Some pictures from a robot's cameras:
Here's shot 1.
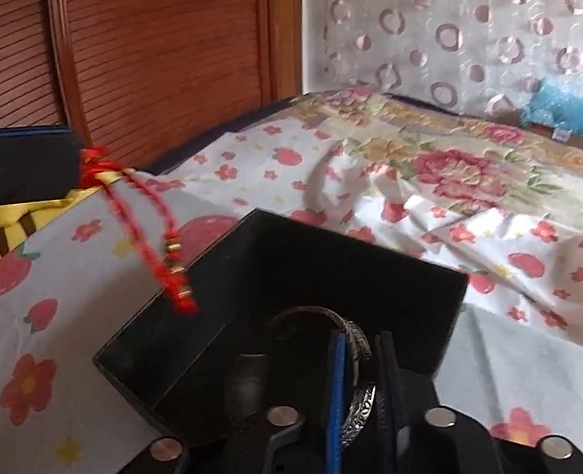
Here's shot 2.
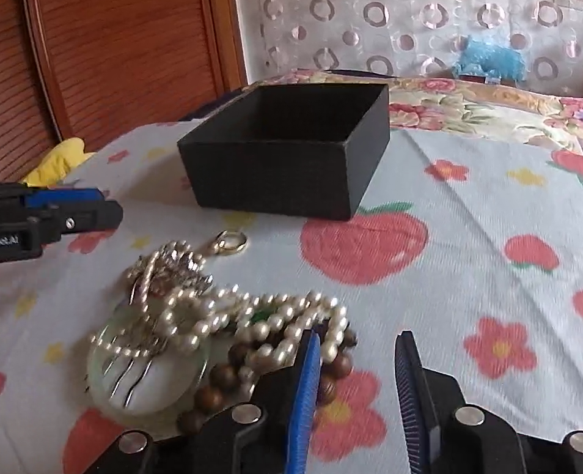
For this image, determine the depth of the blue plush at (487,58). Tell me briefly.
Close to 1626 mm.

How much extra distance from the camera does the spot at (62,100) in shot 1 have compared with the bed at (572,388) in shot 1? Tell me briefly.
The gap is 566 mm.

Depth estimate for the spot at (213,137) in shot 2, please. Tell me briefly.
Close to 296 mm.

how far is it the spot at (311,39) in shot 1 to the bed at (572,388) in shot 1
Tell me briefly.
Around 2301 mm.

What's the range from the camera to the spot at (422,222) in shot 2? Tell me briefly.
Around 231 mm.

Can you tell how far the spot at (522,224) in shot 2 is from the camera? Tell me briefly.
It's about 211 mm away.

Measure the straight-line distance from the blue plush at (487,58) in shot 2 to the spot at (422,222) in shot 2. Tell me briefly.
Roughly 1915 mm in a straight line.

